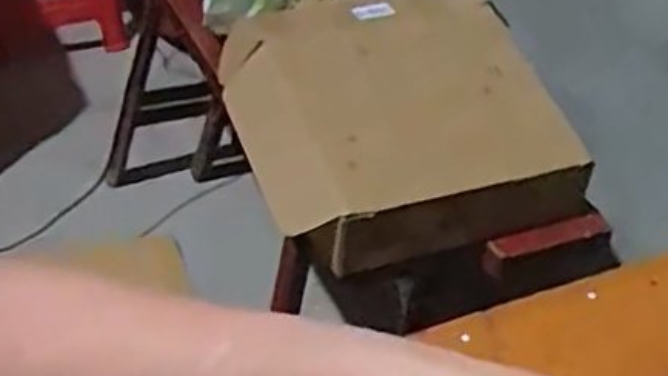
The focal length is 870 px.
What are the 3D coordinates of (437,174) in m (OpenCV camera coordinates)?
(0.115, -0.015, 0.952)

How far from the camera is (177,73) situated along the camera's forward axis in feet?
8.010

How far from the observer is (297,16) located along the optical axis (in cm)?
108.0

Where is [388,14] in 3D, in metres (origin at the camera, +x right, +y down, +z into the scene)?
(0.069, -0.218, 1.087)

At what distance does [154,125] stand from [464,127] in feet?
3.061

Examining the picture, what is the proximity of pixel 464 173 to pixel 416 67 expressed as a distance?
0.149m

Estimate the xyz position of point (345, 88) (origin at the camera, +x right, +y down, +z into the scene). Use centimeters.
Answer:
(1.4, -11.4, 99.9)

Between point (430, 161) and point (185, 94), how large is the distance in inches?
34.55

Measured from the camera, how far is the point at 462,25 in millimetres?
1074

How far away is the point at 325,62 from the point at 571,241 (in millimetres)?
355

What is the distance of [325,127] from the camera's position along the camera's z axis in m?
0.981

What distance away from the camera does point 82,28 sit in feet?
7.485

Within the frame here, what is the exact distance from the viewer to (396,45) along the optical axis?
1.043 metres

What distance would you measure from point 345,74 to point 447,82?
12.0 cm

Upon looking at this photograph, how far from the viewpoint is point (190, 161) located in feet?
6.065

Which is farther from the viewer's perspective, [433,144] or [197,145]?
[197,145]

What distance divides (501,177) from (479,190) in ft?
0.135

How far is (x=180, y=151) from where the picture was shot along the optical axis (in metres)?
1.826

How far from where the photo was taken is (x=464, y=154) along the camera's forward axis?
97.5 centimetres

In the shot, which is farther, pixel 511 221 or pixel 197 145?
pixel 197 145
